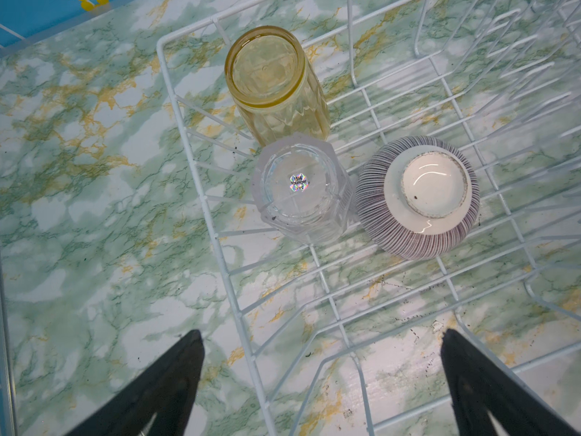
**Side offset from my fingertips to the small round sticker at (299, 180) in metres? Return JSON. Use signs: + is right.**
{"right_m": -0.013}

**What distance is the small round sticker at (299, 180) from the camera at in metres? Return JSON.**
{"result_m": 0.170}

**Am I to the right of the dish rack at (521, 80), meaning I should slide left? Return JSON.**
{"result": false}

